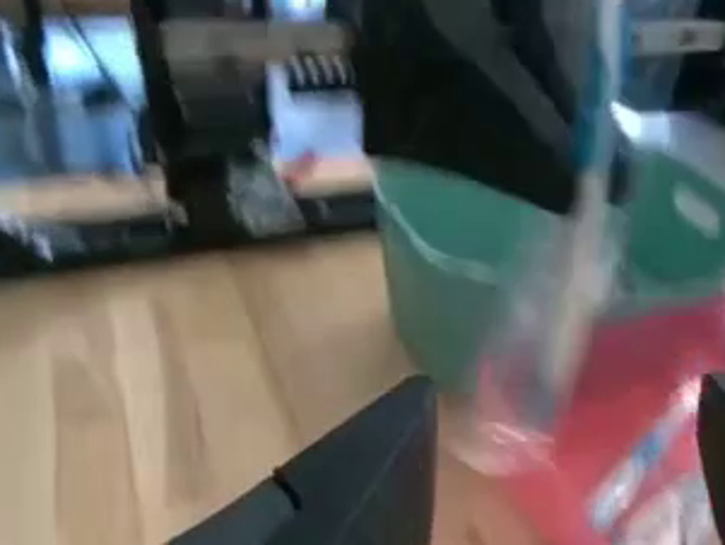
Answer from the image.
the spot at (34, 1) z distance from camera	157.2 centimeters
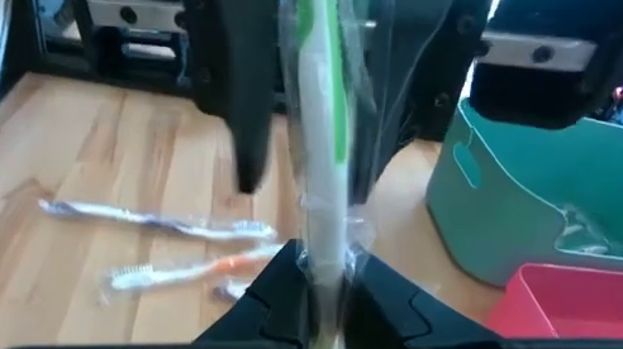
the spot at (284, 138) z distance from camera	51.8 centimeters
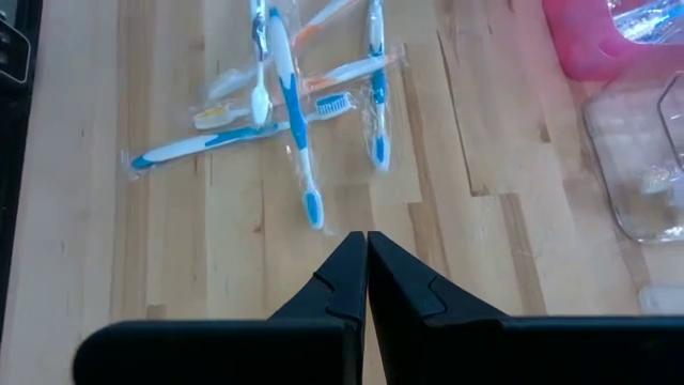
the spot at (632, 77) z distance from camera	33.4 centimeters
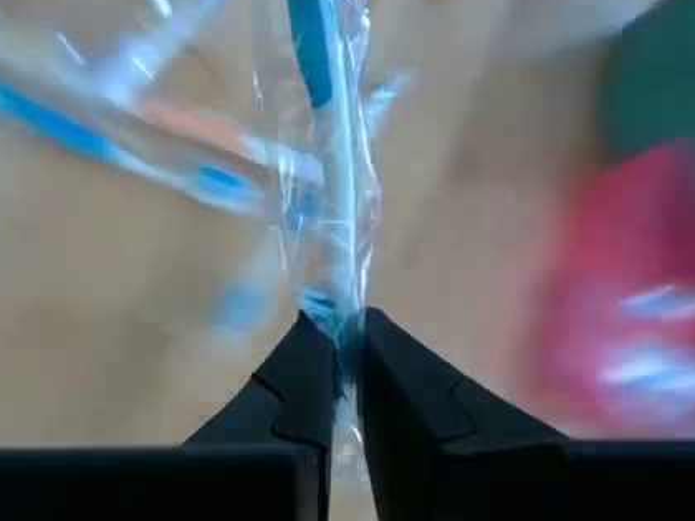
the spot at (146, 47) z distance from camera	24.3 centimeters
